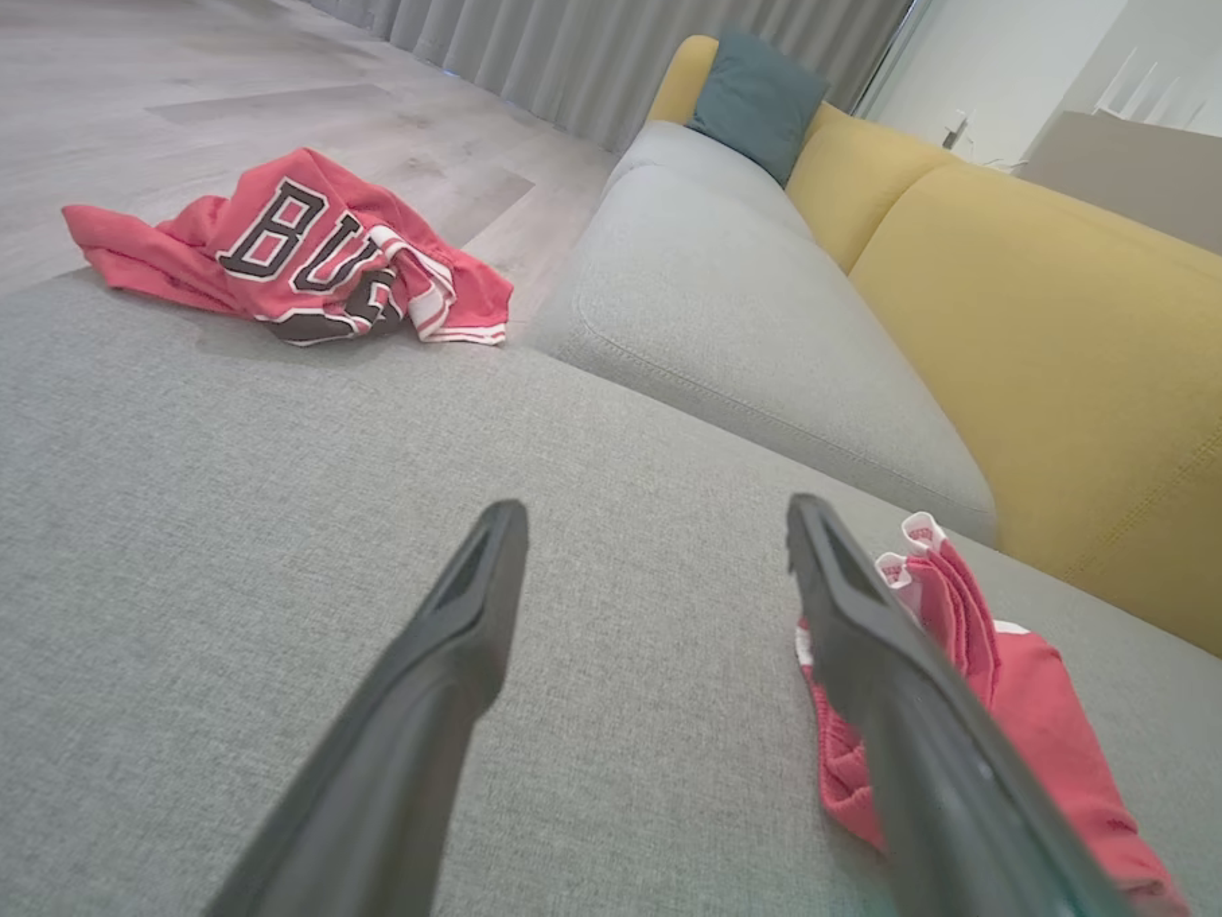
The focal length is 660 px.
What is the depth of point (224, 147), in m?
1.401
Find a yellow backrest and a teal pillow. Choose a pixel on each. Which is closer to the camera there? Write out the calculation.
Yellow backrest: at (1139, 407), depth ~ 67.8 cm
Teal pillow: at (755, 103), depth ~ 249.1 cm
Comparison: 67.8 < 249.1
Answer: yellow backrest
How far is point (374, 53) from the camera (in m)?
2.903
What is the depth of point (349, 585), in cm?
23.4
